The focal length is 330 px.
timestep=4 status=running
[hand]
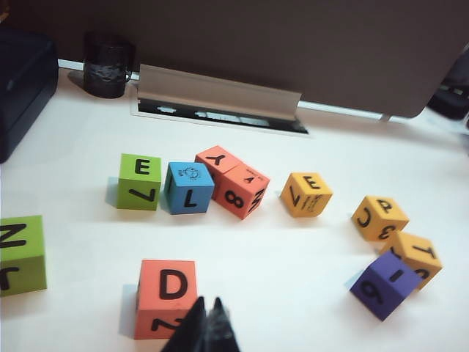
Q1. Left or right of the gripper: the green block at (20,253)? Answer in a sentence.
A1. In this image, the green block at (20,253) sits on the gripper's left.

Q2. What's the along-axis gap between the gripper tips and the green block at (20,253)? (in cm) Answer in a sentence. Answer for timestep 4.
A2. The approach-axis offset between the TCP and the green block at (20,253) is 15.0 cm.

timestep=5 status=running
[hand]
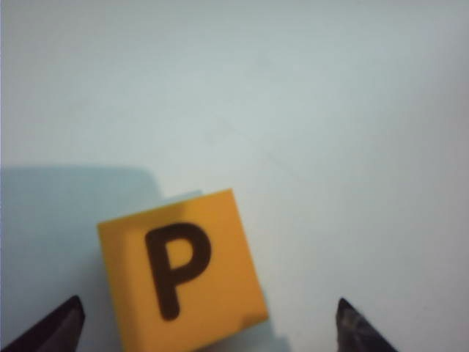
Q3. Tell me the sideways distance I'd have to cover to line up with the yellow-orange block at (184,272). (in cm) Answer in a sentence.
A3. Measured sideways from the fingers, the position of the yellow-orange block at (184,272) is 1.1 cm to the left.

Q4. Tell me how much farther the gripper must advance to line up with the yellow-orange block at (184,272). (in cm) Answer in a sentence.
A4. Moving straight along its axis, the tool tip reaches the level of the yellow-orange block at (184,272) after 2.1 cm.

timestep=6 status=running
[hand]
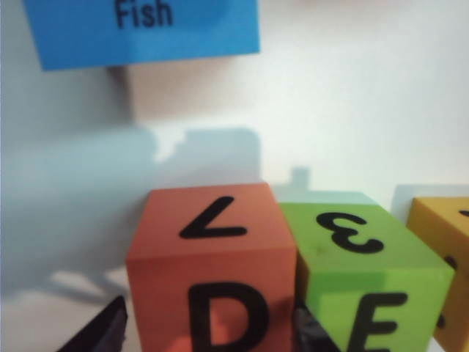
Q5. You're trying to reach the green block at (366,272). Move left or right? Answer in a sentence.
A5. The side of the gripper that the green block at (366,272) is on is the right.

